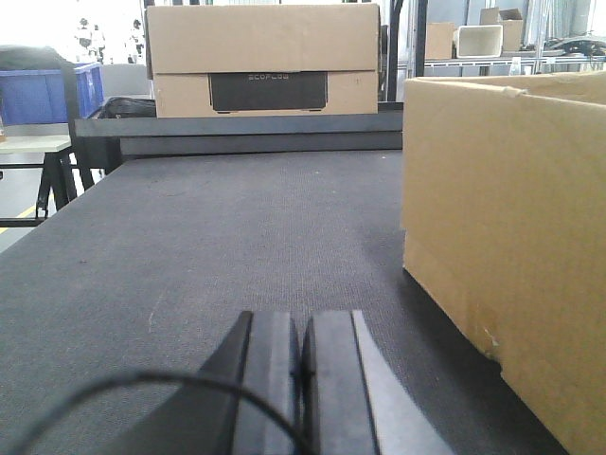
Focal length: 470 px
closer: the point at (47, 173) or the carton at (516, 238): carton at (516, 238)
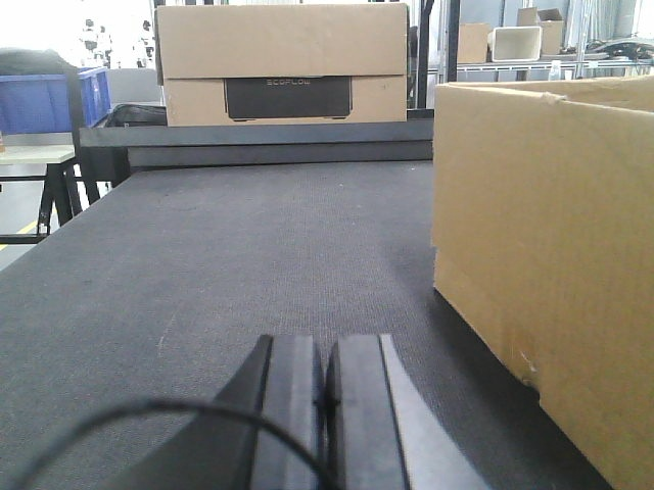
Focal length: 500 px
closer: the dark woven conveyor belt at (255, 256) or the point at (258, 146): dark woven conveyor belt at (255, 256)
